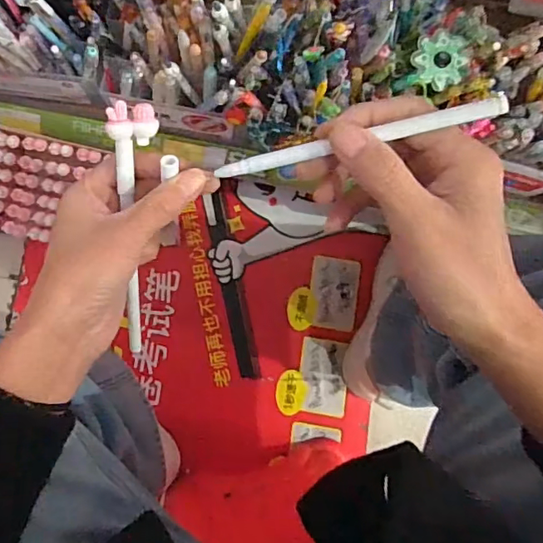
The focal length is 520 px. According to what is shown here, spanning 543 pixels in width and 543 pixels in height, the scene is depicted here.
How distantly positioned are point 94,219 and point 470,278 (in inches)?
7.28

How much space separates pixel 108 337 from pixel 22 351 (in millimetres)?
48

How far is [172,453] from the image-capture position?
73.4cm

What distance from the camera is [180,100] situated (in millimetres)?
536

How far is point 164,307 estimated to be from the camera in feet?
2.479

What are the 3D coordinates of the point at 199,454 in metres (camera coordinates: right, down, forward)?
(-0.108, 0.247, 0.748)

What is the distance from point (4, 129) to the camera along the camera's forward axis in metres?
0.574

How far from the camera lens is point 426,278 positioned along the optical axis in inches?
9.90

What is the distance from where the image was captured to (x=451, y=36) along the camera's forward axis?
458mm

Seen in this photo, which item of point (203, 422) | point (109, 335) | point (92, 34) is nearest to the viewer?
point (109, 335)

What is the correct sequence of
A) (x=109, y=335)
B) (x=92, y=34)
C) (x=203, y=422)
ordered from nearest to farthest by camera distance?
(x=109, y=335)
(x=92, y=34)
(x=203, y=422)

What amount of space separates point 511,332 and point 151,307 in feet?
1.870

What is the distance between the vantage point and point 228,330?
0.766m

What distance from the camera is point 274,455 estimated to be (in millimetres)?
755

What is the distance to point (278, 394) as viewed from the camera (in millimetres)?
771

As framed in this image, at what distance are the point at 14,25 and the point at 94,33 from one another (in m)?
0.088

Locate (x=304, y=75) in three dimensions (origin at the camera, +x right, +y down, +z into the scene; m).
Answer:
(0.027, -0.188, 0.484)

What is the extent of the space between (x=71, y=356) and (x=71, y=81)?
1.277 ft

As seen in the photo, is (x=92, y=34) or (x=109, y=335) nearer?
(x=109, y=335)

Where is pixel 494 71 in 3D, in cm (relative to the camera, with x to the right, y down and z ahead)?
(19.9, -18.9, 50.0)

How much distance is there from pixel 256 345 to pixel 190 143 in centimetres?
30.9
